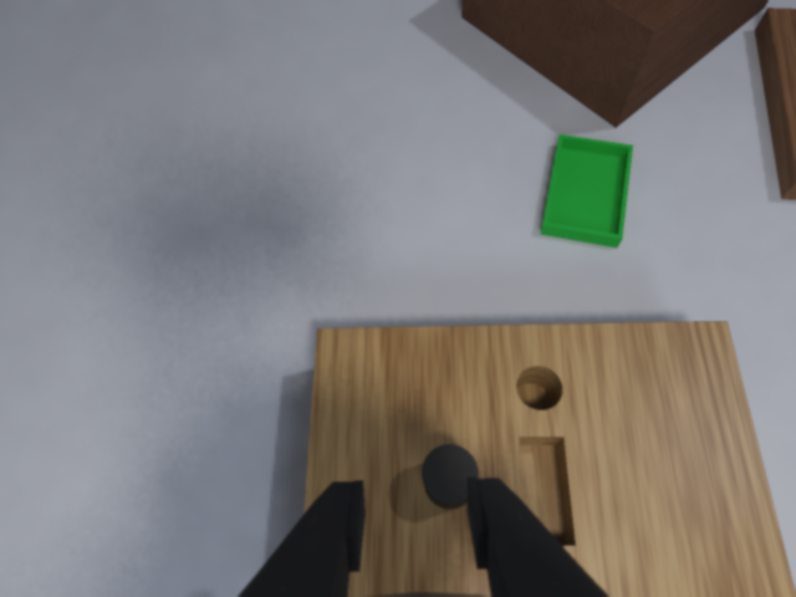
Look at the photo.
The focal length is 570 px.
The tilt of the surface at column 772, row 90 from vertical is 0°.
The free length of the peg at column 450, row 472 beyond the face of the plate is 1.0 inches.
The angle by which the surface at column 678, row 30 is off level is 90°.
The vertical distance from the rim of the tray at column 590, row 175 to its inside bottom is 0.3 inches.
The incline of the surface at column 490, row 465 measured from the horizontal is 0°.
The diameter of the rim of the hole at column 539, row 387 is 0.8 inches.
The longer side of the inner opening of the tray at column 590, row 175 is 2.5 inches.
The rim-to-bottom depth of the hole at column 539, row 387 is 1.1 inches.
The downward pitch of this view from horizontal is 65°.
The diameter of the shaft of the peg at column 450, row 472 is 0.8 inches.
